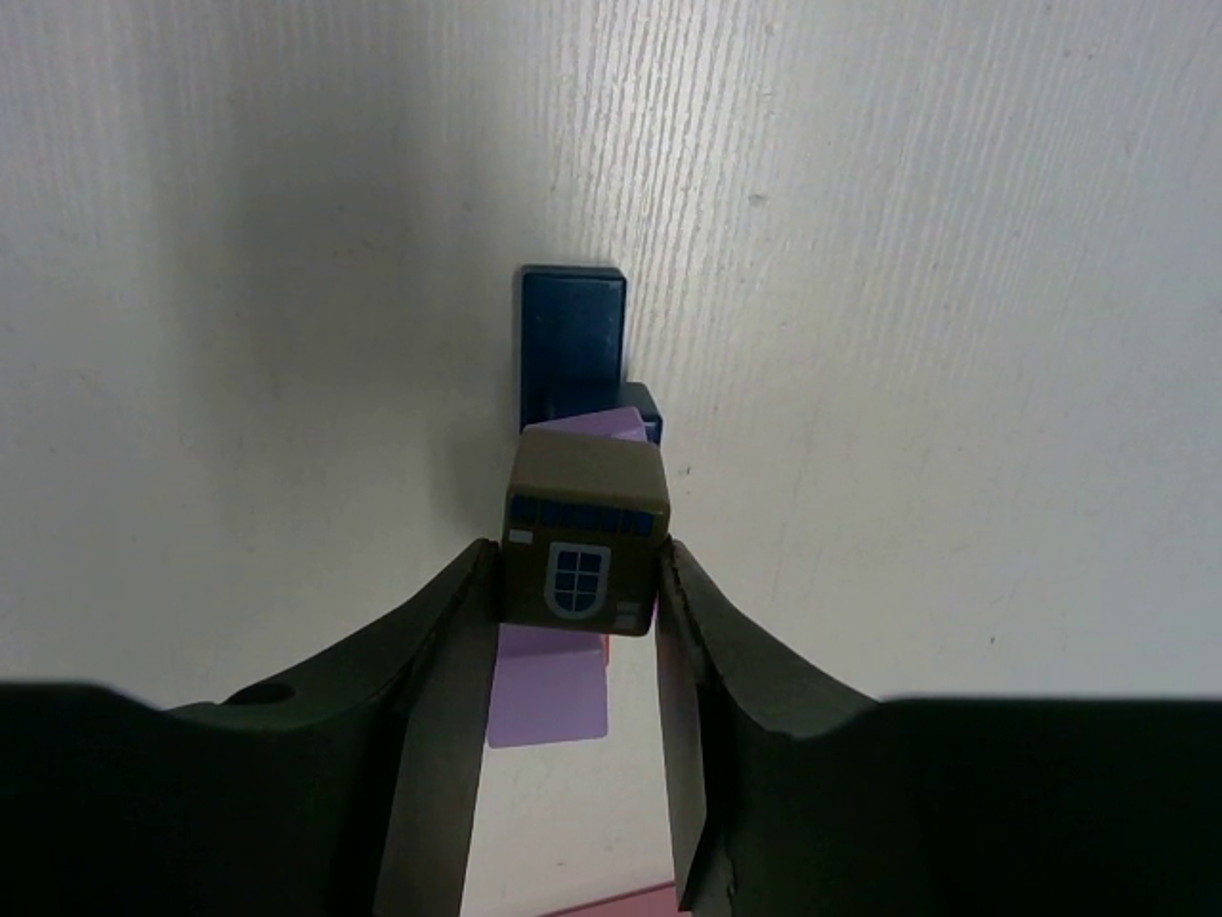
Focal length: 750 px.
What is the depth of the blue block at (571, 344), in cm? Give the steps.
Real span ≈ 3.0 cm
Opposite edges: (520, 344), (621, 344)
Span in the image = 621 − 520 = 101 px
Depth = focal length × real span ÷ span in the image = 750 × 3.0 ÷ 101 = 22.3 cm
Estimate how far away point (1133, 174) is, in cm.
23.0
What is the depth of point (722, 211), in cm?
22.1
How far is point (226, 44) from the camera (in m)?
0.188
